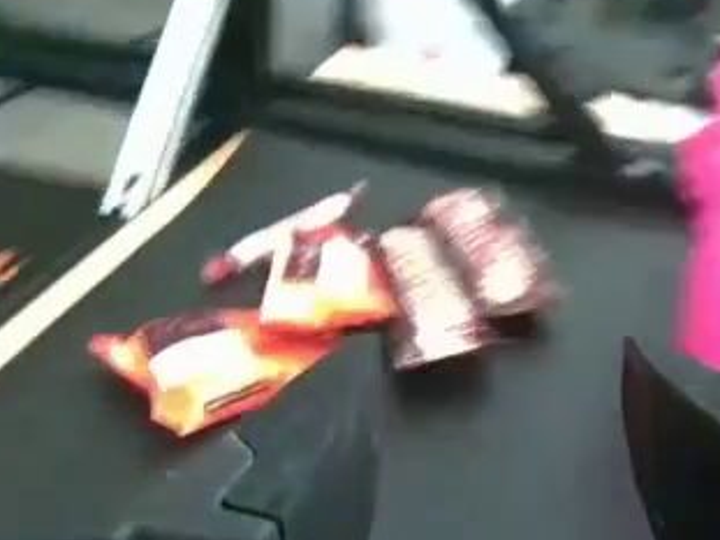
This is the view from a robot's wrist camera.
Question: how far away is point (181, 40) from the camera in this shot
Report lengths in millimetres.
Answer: Roughly 392 millimetres.

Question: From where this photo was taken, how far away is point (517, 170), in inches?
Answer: Point (517, 170) sits about 16.6 inches away.

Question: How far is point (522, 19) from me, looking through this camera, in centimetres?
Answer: Maybe 38.3 centimetres.

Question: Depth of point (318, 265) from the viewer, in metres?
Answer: Estimated at 0.287 metres.

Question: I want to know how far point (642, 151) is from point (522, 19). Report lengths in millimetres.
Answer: About 103 millimetres.

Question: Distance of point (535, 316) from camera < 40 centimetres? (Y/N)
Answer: Y.

